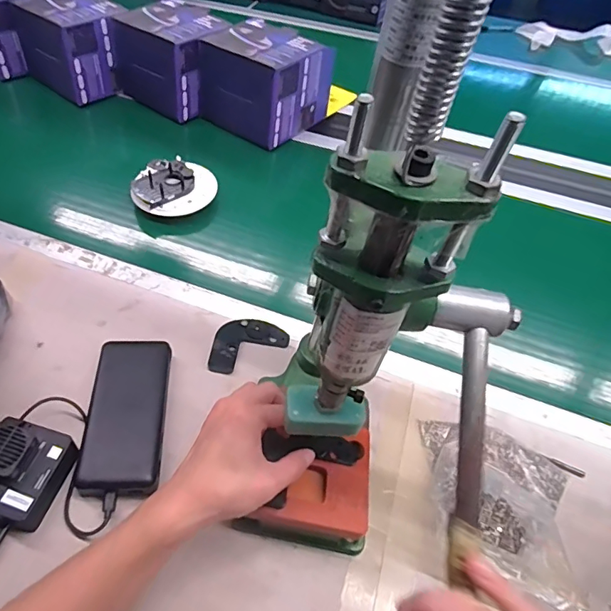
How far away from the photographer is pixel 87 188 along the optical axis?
95.3 centimetres

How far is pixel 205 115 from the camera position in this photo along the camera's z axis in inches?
33.62

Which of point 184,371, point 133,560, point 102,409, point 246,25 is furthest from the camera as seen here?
point 246,25

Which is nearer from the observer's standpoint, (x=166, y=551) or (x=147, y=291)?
(x=166, y=551)

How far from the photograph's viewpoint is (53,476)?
395 millimetres

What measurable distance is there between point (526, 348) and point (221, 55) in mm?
648

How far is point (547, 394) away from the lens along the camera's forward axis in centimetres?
57.4

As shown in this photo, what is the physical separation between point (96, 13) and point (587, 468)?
3.207ft

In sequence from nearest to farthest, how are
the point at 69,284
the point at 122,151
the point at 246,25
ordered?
the point at 69,284 → the point at 246,25 → the point at 122,151

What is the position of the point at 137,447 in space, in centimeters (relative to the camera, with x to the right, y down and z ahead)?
(-15.6, 13.1, 42.6)

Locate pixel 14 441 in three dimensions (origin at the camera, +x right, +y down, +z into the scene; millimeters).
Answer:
(-257, 119, 394)

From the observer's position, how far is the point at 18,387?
46.3 cm

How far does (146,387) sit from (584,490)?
0.439 m

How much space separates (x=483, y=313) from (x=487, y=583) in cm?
14.4

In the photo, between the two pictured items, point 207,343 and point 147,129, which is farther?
point 147,129

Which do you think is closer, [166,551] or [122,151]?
[166,551]

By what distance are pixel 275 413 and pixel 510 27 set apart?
1429mm

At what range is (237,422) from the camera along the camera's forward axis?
36.8 cm

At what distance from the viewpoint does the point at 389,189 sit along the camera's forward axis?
20.4 centimetres

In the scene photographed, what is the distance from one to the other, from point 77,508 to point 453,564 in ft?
1.030

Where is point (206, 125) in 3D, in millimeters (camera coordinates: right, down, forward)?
(-190, -344, 866)

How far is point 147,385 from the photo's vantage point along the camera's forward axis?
1.522 ft

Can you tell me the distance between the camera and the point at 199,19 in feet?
2.630
